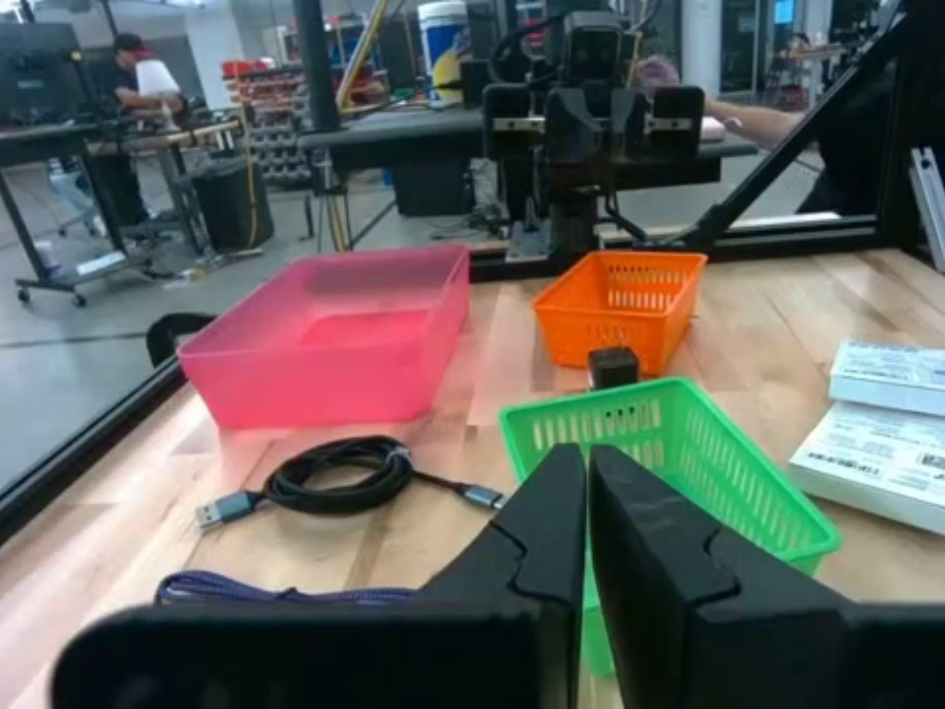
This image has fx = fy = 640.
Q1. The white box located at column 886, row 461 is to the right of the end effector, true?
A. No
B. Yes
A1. B. Yes

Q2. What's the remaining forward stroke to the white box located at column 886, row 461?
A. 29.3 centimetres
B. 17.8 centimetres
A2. B. 17.8 centimetres

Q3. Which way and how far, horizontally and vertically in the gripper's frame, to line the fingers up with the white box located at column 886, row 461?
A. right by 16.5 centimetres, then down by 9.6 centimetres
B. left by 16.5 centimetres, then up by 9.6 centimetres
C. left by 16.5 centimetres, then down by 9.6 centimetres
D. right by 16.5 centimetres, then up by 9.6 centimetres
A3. A. right by 16.5 centimetres, then down by 9.6 centimetres

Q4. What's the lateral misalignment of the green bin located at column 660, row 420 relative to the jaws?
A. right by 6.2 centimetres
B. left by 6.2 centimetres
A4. A. right by 6.2 centimetres

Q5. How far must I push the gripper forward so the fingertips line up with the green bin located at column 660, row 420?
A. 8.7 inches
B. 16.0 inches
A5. A. 8.7 inches

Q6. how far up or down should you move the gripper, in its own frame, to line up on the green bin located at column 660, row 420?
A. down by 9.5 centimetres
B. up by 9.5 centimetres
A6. A. down by 9.5 centimetres

